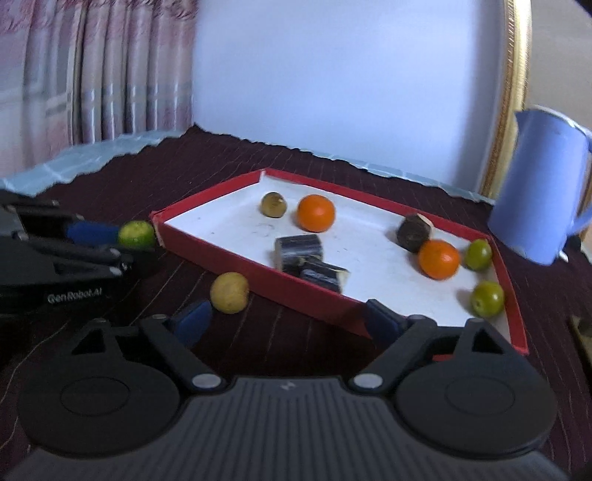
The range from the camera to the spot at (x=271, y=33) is 825 millimetres.
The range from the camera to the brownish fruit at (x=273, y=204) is 309 millimetres.
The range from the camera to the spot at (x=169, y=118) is 1126 millimetres.
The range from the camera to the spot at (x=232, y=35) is 894 millimetres.
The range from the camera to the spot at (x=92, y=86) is 662 millimetres.
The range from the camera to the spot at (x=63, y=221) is 149 millimetres.
